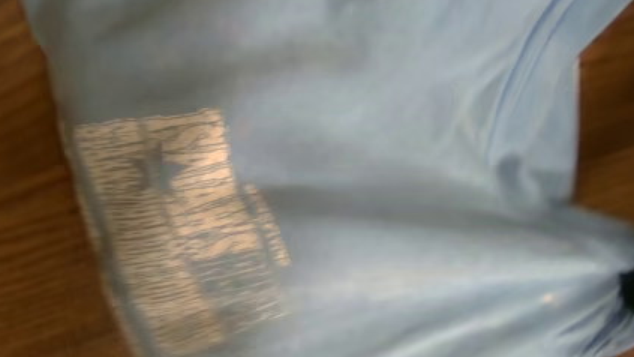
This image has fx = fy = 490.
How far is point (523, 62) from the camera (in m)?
0.214
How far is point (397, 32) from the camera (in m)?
0.194
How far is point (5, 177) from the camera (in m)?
0.200
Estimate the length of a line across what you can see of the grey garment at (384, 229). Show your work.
Real size: about 25.9 cm
Edges: (93, 236), (626, 225)
Size in pixels = sqrt((626 - 93)^2 + (236 - 225)^2) = 533 px
